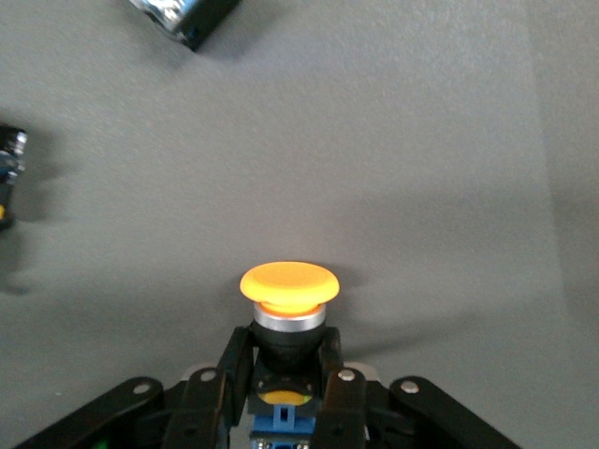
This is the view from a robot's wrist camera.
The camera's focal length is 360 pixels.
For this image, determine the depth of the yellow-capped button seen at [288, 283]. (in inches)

5.5

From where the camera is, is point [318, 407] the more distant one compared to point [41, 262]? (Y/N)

N

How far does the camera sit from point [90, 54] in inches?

5.9

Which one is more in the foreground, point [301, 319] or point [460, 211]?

point [301, 319]

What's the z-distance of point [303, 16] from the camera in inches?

5.8

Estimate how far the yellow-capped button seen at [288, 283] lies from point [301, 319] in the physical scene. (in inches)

0.6

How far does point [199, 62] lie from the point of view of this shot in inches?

5.9

